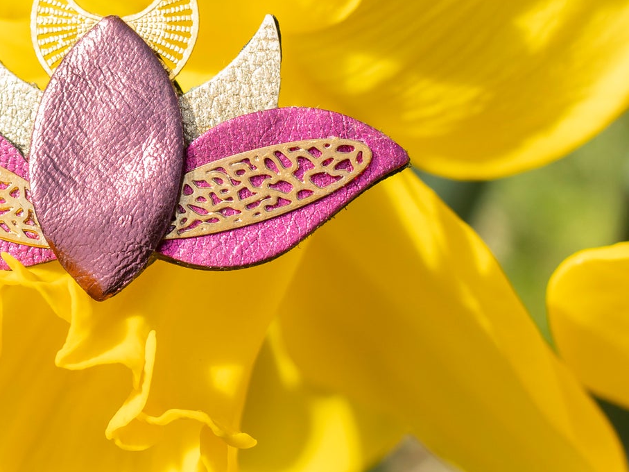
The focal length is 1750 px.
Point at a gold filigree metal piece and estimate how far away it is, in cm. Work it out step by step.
Pixel: (264, 183)
Edge pixels: (177, 212), (369, 150)
Apparent span = √((369 − 177)² + (212 − 150)²) = 202 px
Physical span ≈ 1.7 cm
Depth = focal length × physical span ÷ apparent span = 1750 × 1.7 ÷ 202 = 14.7 cm
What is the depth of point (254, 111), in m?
0.154
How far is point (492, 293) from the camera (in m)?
0.155
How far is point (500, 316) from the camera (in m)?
0.154
